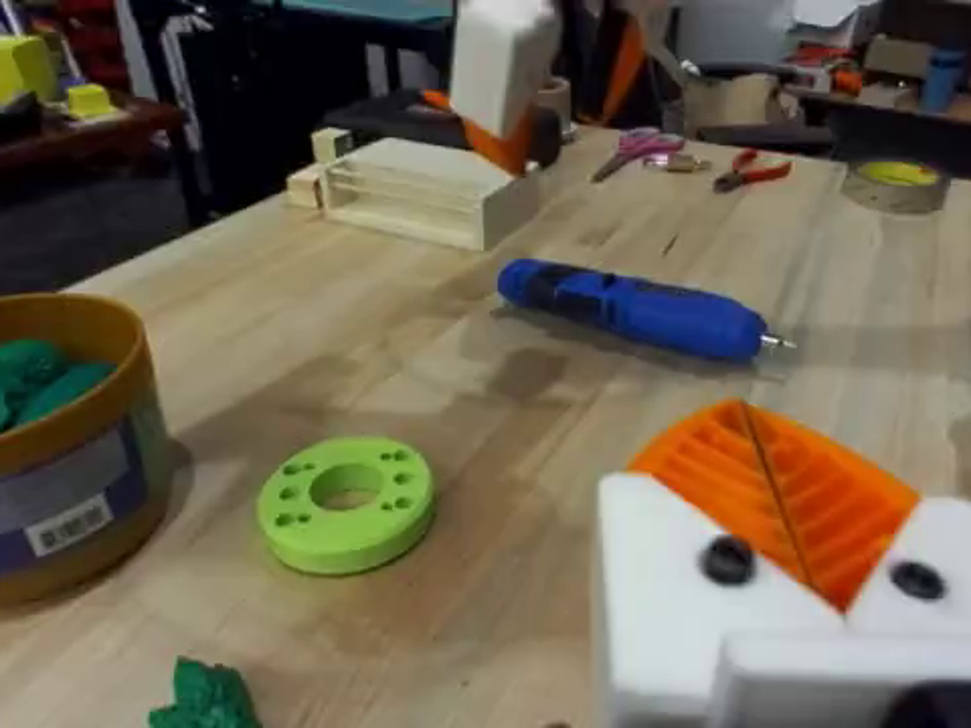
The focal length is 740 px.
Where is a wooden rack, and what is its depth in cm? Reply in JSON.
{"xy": [419, 193], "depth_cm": 69.8}
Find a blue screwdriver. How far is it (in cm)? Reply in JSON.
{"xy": [630, 314], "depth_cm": 52.4}
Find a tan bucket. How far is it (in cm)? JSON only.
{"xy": [45, 466], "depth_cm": 30.6}
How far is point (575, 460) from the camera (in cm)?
43.6
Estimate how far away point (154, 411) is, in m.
0.361
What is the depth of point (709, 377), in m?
0.511
